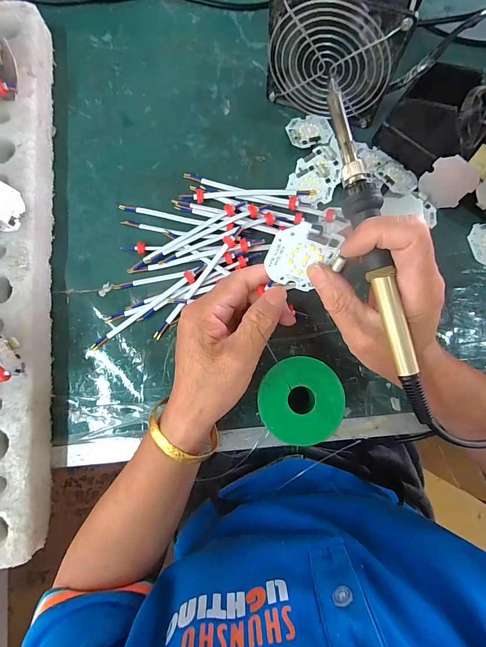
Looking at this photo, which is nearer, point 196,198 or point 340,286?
point 340,286

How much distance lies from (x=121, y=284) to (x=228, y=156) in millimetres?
181

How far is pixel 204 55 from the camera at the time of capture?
0.385 meters

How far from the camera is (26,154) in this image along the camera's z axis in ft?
1.100

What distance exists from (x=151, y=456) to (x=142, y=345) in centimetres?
12.7

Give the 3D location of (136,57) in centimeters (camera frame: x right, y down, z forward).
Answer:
(-12.1, -30.6, 38.8)

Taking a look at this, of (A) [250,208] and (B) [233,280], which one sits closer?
(B) [233,280]

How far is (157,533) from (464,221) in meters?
0.423

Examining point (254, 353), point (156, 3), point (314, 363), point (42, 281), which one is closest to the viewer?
point (254, 353)

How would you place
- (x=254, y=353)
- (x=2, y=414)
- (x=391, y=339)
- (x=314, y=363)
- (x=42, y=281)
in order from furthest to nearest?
(x=42, y=281), (x=2, y=414), (x=314, y=363), (x=254, y=353), (x=391, y=339)

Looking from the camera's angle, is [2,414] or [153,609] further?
[2,414]

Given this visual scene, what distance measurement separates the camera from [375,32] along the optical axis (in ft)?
0.879

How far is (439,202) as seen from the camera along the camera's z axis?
1.114 feet

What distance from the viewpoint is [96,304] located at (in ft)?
1.137

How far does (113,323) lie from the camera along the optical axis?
13.45 inches

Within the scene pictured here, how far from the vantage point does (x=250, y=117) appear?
36.8cm

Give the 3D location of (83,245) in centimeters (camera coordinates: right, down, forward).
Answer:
(-16.6, -8.2, 35.6)

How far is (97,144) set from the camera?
0.372 meters

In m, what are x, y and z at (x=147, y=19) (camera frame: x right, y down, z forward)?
(-0.109, -0.352, 0.391)

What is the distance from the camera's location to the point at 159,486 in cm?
24.9

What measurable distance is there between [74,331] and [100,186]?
0.157m

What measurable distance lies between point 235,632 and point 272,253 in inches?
9.23

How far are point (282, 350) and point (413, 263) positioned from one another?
7.07 inches
